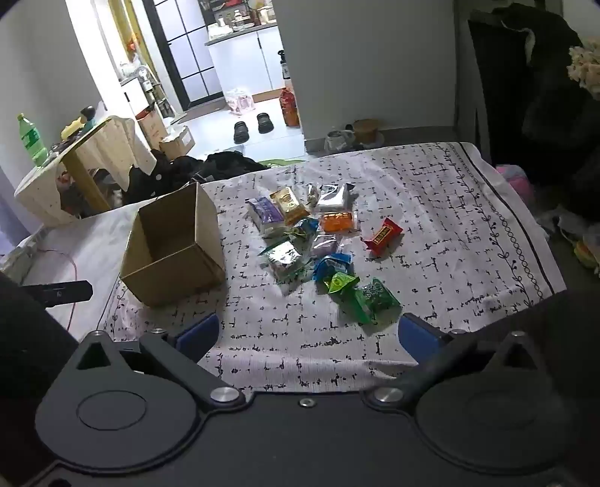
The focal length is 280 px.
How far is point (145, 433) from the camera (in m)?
0.039
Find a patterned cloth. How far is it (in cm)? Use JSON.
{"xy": [471, 261], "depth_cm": 35.3}
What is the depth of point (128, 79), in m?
2.028
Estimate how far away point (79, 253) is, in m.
0.637
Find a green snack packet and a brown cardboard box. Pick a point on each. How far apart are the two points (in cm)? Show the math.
Green snack packet: at (371, 298), depth ≈ 34.5 cm
Brown cardboard box: at (153, 127), depth ≈ 173.2 cm
Difference in the image plane ≈ 157.3 cm
Depth difference = 173.2 − 34.5 = 138.7 cm
Distance = √(difference in the image plane² + depth difference²) = √(157.3² + 138.7²) = 209.7 cm
